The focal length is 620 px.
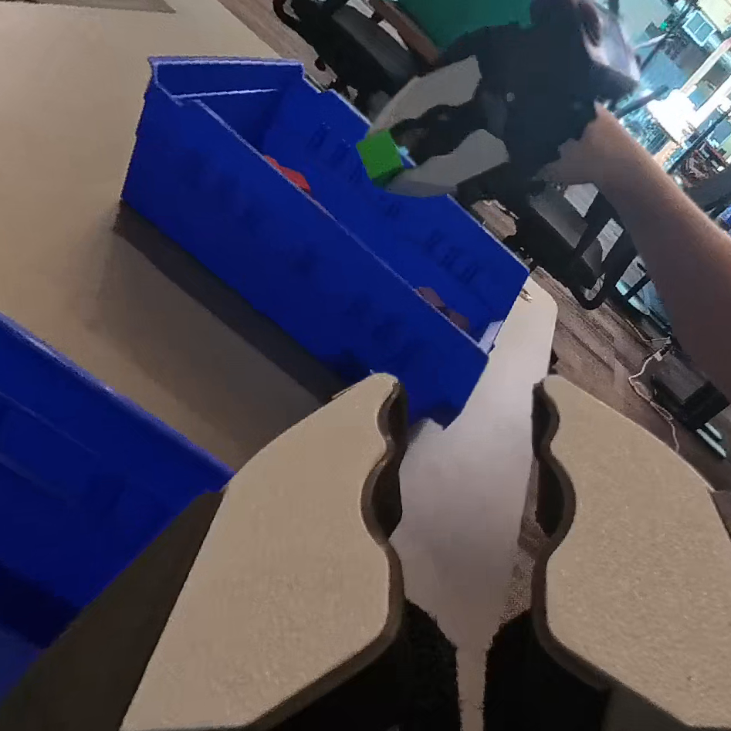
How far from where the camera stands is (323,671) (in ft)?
0.22

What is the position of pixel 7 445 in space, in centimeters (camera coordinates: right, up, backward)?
(-12.5, -3.1, -24.9)

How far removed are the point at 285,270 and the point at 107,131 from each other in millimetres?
199

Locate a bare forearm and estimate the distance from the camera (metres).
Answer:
[694, 282], 0.480 metres

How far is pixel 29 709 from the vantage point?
0.07 meters

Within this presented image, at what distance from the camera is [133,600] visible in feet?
0.26

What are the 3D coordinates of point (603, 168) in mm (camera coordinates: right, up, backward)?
(181, 147, -460)

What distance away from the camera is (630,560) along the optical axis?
7.4cm

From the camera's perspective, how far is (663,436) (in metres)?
2.85

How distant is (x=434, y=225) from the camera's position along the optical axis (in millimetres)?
609

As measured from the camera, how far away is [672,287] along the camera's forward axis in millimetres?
492

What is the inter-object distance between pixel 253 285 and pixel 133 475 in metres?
0.26

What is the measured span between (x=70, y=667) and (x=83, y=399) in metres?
0.17

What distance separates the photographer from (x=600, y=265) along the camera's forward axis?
7.258 ft
